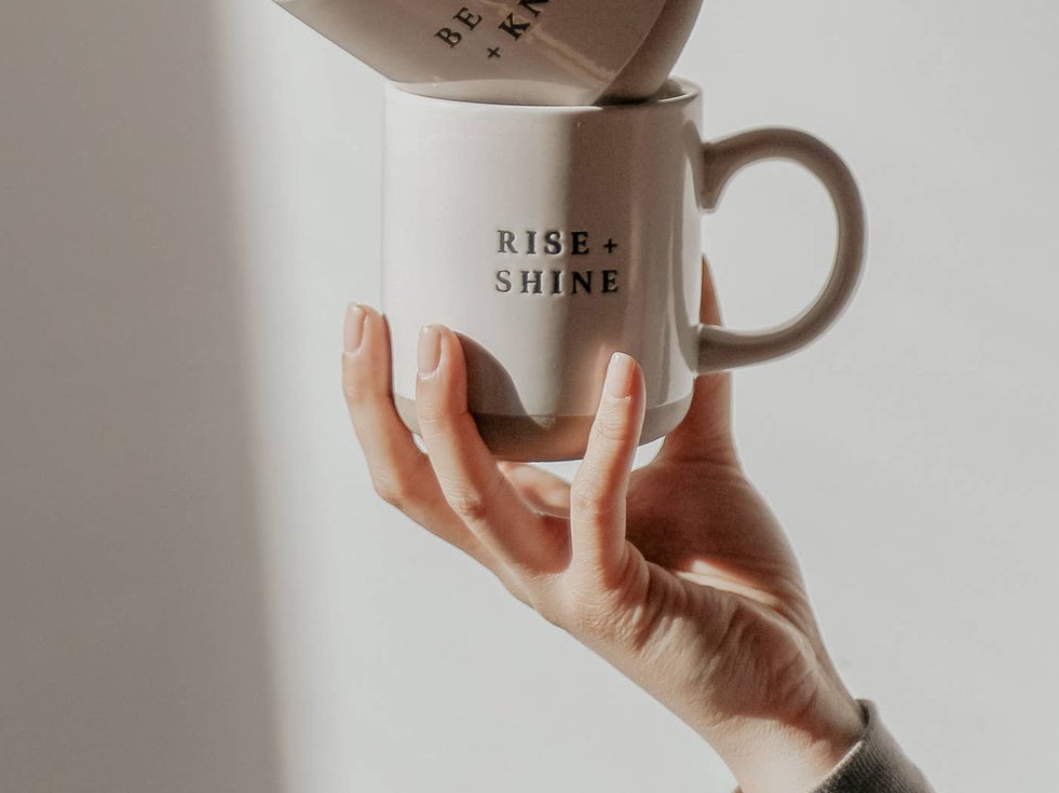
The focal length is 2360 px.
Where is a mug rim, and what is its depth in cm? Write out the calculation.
Pixel: (611, 107)
Edge pixels: (387, 100), (702, 94)
Apparent size = √((702 - 387)² + (100 - 94)²) = 315 px
True size ≈ 8.8 cm
Distance = focal length · true size / apparent size = 2360 · 8.8 / 315 = 65.9 cm
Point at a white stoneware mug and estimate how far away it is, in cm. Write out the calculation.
Pixel: (574, 254)
Edge pixels: (387, 262), (864, 244)
Apparent size = √((864 - 387)² + (262 - 244)²) = 477 px
True size ≈ 12.9 cm
Distance = focal length · true size / apparent size = 2360 · 12.9 / 477 = 63.8 cm
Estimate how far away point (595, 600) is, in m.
0.65
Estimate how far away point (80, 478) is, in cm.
87.9
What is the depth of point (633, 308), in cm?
63.9
